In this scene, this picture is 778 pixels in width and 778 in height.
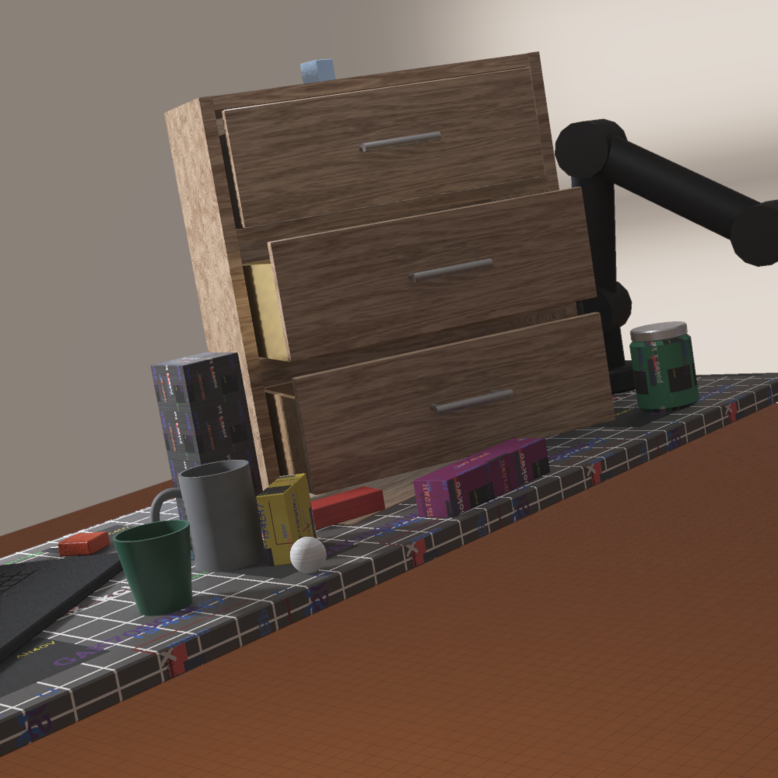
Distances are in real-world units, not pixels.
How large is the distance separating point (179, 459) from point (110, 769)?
6.627ft

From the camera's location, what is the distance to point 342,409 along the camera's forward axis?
1.660 m

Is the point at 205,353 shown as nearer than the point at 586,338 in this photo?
Yes

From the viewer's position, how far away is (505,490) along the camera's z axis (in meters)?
1.588

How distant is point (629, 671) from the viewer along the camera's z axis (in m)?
3.501

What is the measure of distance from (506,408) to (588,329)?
0.149m

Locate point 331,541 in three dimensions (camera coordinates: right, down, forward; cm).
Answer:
(-6.0, 16.0, 150.5)

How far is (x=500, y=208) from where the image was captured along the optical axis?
1722mm

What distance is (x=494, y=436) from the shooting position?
173.9cm

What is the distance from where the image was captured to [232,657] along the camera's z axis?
412.5 centimetres

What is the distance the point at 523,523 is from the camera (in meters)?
5.085

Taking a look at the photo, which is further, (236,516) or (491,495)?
(491,495)

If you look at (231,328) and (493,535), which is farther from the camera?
(493,535)

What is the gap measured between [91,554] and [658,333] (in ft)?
2.578

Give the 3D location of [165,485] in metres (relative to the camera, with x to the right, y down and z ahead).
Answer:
(-1.088, 0.467, 6.944)

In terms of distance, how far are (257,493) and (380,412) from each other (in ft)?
0.567

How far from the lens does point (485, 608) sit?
418.8 cm
